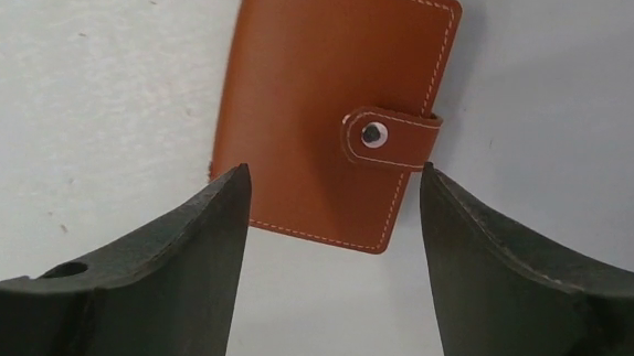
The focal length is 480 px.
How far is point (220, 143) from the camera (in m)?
0.186
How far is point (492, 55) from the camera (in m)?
0.187
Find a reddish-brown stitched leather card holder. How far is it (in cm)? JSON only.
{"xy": [329, 125], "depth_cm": 17.7}
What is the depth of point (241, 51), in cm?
17.5
